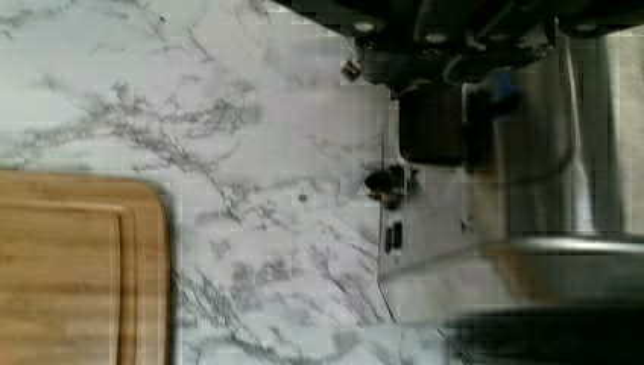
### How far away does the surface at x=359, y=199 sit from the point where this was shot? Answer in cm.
Approximately 34 cm

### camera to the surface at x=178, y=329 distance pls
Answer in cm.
Approximately 29 cm

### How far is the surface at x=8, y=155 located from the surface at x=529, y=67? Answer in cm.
Approximately 31 cm

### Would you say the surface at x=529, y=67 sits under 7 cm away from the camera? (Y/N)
N

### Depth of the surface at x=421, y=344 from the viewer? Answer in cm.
Approximately 31 cm

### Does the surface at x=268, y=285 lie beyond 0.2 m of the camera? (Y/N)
Y

